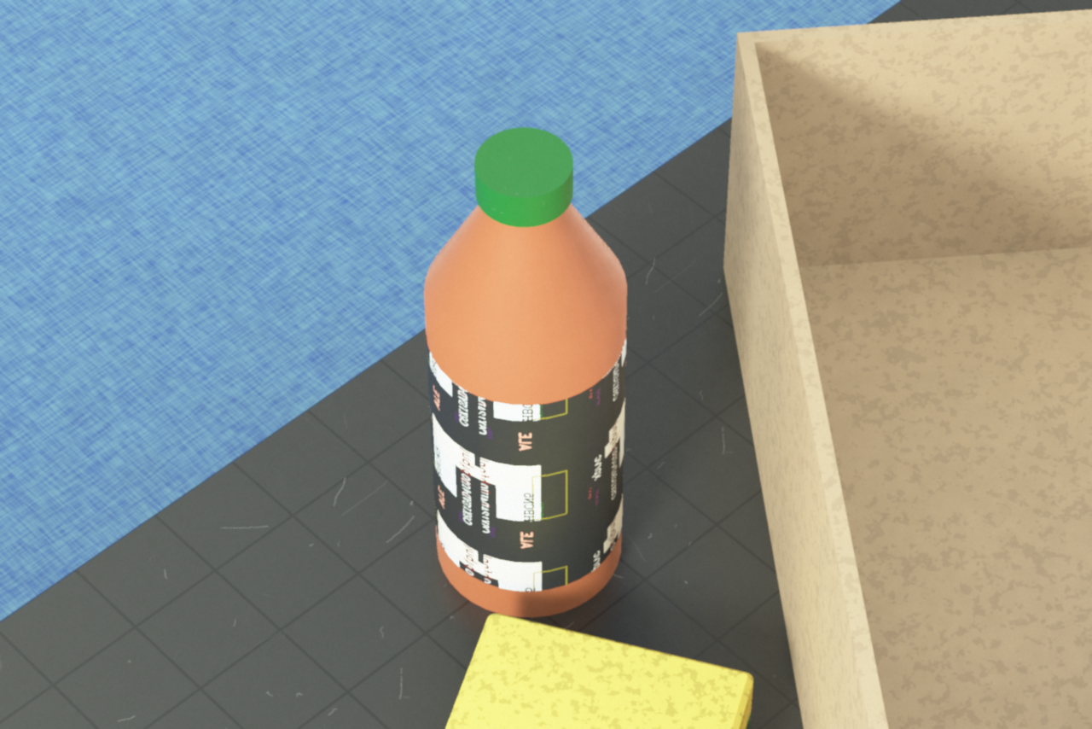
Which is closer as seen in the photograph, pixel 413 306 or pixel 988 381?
pixel 988 381

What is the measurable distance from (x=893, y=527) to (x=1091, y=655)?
0.273 ft

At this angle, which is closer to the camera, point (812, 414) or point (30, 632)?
point (812, 414)

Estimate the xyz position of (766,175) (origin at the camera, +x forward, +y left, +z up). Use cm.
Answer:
(102.6, -7.3, 6.3)

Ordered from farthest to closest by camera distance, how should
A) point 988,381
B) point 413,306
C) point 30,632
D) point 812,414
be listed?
point 413,306 > point 988,381 > point 30,632 > point 812,414

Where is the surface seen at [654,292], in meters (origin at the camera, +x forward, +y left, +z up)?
(1.154, -0.041, 0.027)

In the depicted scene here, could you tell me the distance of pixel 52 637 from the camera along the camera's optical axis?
1.051 metres

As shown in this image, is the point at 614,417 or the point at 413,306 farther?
the point at 413,306

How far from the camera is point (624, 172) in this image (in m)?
2.121

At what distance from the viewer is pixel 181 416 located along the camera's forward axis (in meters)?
1.979

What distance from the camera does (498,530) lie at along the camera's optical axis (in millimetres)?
1022

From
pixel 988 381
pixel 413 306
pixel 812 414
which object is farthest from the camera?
pixel 413 306

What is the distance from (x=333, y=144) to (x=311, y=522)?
42.45 inches

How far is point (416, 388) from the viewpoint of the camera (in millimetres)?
1124

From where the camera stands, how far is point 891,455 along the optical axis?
1.098m

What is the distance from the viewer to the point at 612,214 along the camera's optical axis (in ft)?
3.873

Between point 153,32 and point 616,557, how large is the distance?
1227 millimetres

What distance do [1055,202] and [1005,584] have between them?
6.38 inches

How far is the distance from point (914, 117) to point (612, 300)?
188 millimetres

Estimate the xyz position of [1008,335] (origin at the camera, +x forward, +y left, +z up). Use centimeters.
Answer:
(113.5, -17.0, 1.1)

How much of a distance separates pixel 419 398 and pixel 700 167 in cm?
15.8

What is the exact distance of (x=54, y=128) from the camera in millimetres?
2151

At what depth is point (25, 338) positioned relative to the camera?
79.65 inches
